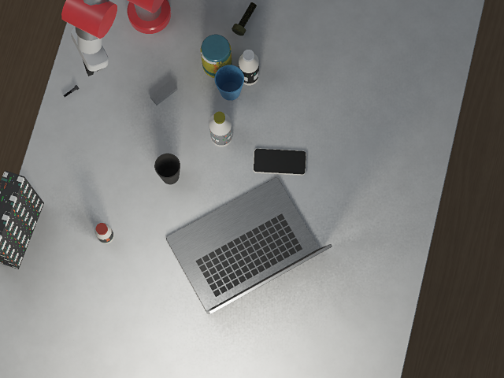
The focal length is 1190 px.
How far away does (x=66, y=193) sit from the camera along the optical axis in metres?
3.216

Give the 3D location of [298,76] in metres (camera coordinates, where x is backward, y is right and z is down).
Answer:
(-3.293, 0.128, -0.311)

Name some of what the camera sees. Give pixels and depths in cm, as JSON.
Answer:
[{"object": "bottle", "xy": [104, 233], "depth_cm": 309.2}]

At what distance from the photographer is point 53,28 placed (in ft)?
13.868

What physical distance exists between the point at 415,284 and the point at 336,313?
0.223 meters

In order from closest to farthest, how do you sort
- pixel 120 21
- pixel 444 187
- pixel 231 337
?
1. pixel 231 337
2. pixel 120 21
3. pixel 444 187

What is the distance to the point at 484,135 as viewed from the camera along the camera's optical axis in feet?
13.491

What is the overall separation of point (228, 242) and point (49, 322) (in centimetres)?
51.6

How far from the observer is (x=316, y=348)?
10.184ft

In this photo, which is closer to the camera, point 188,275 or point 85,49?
point 85,49

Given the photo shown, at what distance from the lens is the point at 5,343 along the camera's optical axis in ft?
10.220

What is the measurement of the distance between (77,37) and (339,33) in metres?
0.783

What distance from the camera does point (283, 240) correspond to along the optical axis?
10.380ft

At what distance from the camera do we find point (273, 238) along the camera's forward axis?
10.386 feet

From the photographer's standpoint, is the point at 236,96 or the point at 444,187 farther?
the point at 444,187

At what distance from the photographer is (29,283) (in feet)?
10.349

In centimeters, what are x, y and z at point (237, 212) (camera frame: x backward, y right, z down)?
(-318.6, -3.9, 6.2)

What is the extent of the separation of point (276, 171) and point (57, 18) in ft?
4.552
